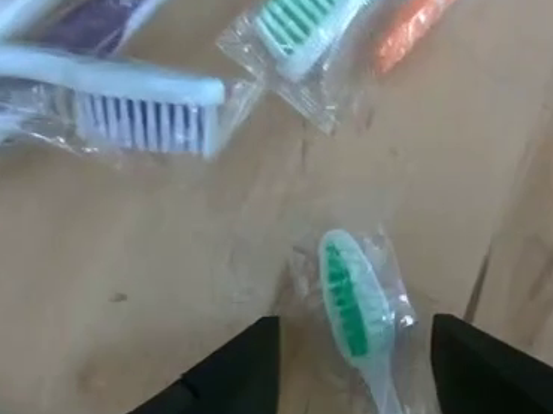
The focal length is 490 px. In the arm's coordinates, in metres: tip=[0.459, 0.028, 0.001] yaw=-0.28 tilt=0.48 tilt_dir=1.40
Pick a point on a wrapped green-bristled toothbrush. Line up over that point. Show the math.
Wrapped green-bristled toothbrush: at (351, 301)
Where the gripper would land: (365, 341)
Gap right in the image ≈ -0.002 m
Gap up in the image ≈ 0.009 m
Image right, in the arm's axes = (cos(yaw), sin(yaw)) = (cos(-0.28), sin(-0.28)) = (0.961, -0.276)
Image up, in the arm's axes = (-sin(yaw), cos(yaw)) = (0.276, 0.961)
Move = gap right × image right + gap up × image up = -0.002 × (0.961, -0.276) + 0.009 × (0.276, 0.961) = (0.001, 0.009) m
New position = tip + move = (0.459, 0.028) + (0.001, 0.009) = (0.460, 0.037) m
Length of the move = √(0.001² + 0.009²) = 0.009 m
Already lined up (within 0.02 m)? 0.009 < 0.02, so yes
